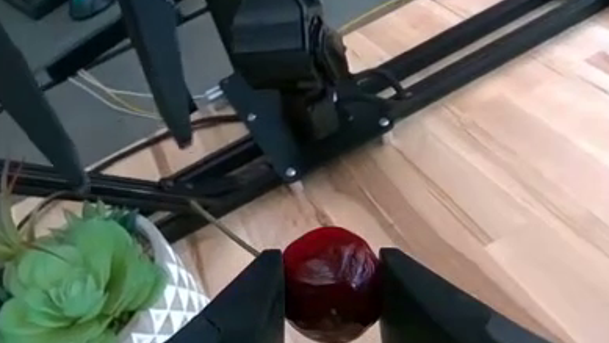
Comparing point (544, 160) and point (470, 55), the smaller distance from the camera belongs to point (544, 160).
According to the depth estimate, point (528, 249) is 40.1 cm from the camera.
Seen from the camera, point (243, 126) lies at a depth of 58.2 cm.
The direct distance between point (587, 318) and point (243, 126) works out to 38.3 cm.
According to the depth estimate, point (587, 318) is 35.4 cm from the camera.
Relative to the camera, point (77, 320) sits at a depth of 27.8 cm.
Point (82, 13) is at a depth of 78.2 cm.
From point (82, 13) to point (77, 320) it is 64.1 cm.
